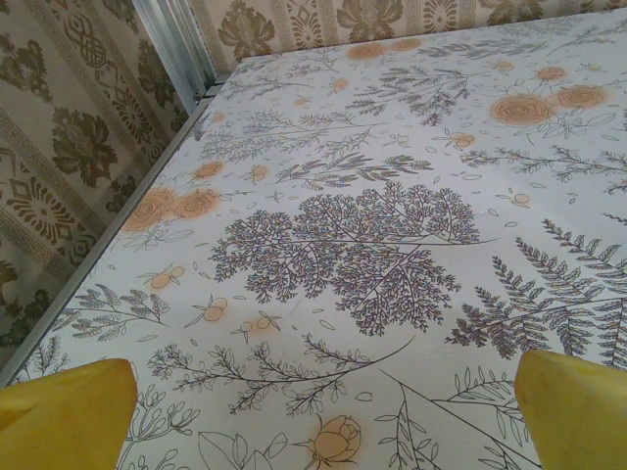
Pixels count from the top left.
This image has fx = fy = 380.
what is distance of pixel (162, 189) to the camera Around 298 millimeters
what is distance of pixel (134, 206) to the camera Around 290 millimeters
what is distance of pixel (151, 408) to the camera Around 176 millimeters
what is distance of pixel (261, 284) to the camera Around 213 millimeters
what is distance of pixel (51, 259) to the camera Around 312 millimeters
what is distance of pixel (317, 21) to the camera Around 413 millimeters
